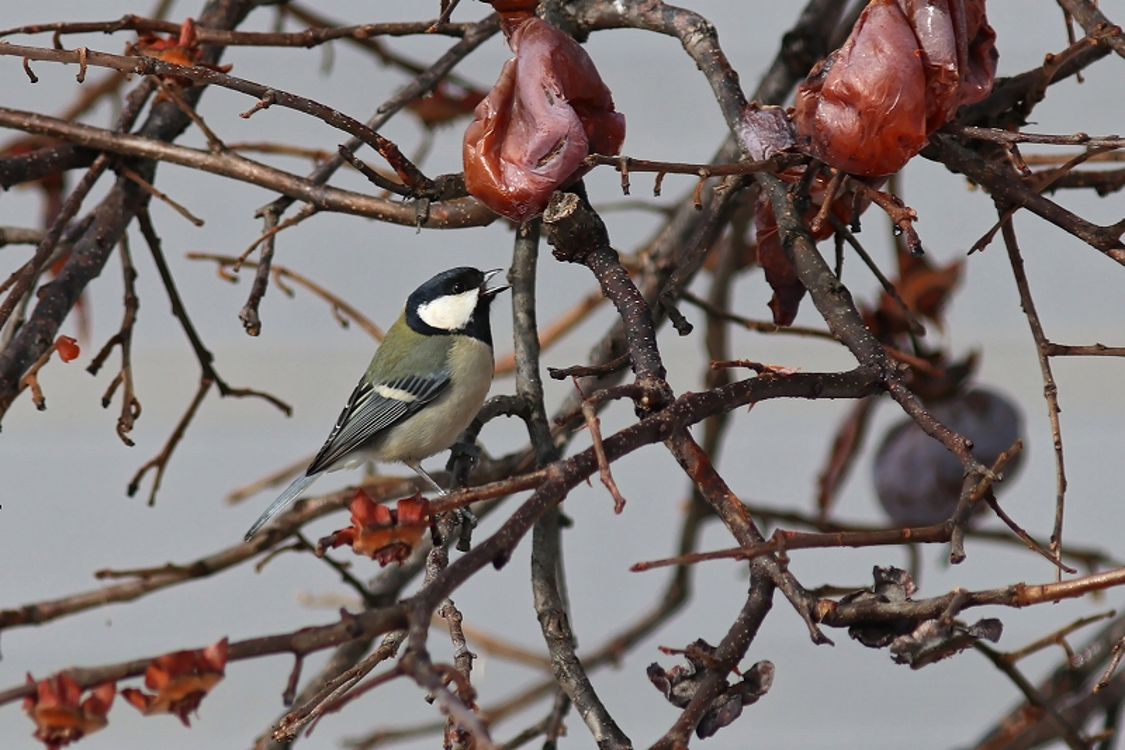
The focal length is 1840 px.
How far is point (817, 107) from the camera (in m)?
0.644
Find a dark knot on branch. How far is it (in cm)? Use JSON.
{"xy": [574, 228], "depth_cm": 65.0}
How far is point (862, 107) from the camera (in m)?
0.630
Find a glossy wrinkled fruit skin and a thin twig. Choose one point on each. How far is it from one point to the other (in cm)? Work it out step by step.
Glossy wrinkled fruit skin: at (537, 121), depth ≈ 66.3 cm
Thin twig: at (1046, 383), depth ≈ 65.8 cm
Difference in the image plane ≈ 20.5 cm
Depth difference = 66.3 - 65.8 = 0.5 cm
Straight-line distance = sqrt(difference in the image plane^2 + depth difference^2) = sqrt(20.5^2 + 0.5^2) = 20.5 cm
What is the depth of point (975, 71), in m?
0.663
